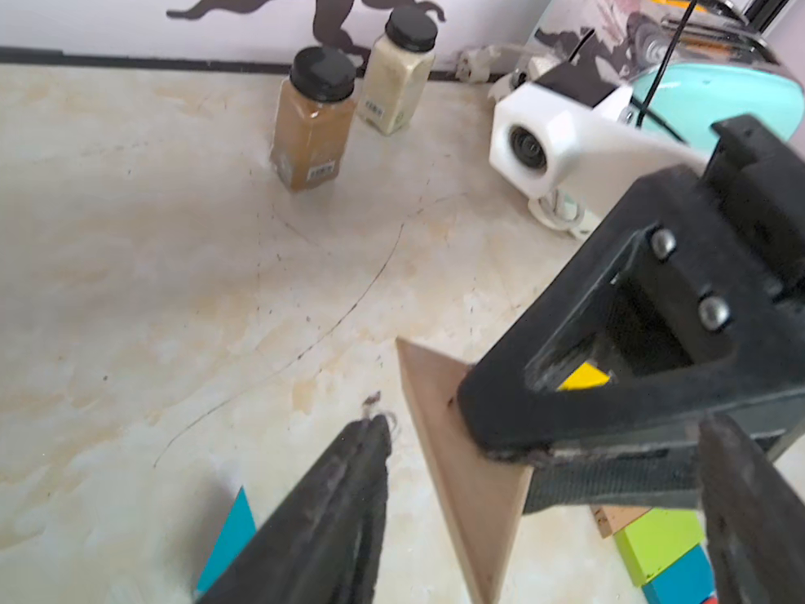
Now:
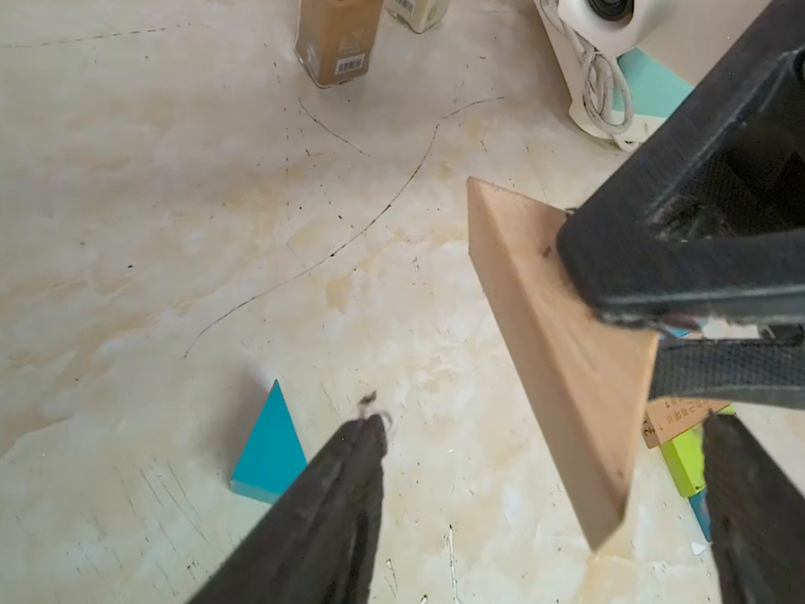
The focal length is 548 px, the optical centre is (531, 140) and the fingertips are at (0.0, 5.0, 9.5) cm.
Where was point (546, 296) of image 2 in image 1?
[448, 438]
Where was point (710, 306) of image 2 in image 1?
[566, 443]
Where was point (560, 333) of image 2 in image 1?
[456, 469]
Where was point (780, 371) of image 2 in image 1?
[646, 480]
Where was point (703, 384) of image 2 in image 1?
[584, 494]
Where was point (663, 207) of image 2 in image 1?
[542, 358]
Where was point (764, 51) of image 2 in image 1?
[622, 228]
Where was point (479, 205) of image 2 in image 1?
[405, 360]
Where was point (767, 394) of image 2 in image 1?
[637, 499]
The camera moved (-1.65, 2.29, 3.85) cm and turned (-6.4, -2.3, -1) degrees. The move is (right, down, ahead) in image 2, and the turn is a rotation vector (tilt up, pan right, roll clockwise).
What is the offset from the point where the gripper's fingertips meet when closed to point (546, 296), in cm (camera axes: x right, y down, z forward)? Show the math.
In image 1: (448, 438)
Lens distortion: small
With the camera's turn undone = (448, 438) rotated by (6.4, 2.3, 1) degrees = (470, 360)
Disparity in x = 470 - 546 = -76 px
Pixels from centre = 470 - 531 = -61 px
Depth = (focal length * move right - pixels from centre * move ahead) / disparity = (548 * (-1.65) - (-61) * 3.85) / (-76) = (-904.2 - (-234.85)) / (-76) = -669.35 / (-76) = 8.8 cm
Right of the camera ≈ 0.2 cm
Down from the camera ≈ 2.3 cm
Offset = (right, down, depth) - fingertips = (0.2, 2.3, 8.8) - (0.0, 5.0, 9.5) = (0.2, -2.7, -0.7) cm
Would closing now pinch that exact spot? no
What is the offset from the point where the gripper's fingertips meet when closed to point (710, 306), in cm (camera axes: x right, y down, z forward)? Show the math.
In image 1: (566, 443)
Lens distortion: small
With the camera's turn undone = (566, 443) rotated by (6.4, 2.3, 1) degrees = (581, 369)
Disparity in x = 581 - 710 = -129 px
Pixels from centre = 581 - 531 = 50 px
Depth = (focal length * move right - pixels from centre * move ahead) / disparity = (548 * (-1.65) - 50 * 3.85) / (-129) = (-904.2 - 192.5) / (-129) = -1096.7 / (-129) = 8.5 cm
Right of the camera ≈ 2.8 cm
Down from the camera ≈ 2.4 cm
Offset = (right, down, depth) - fingertips = (2.8, 2.4, 8.5) - (0.0, 5.0, 9.5) = (2.8, -2.6, -1.0) cm
Would closing now pinch that exact spot? no
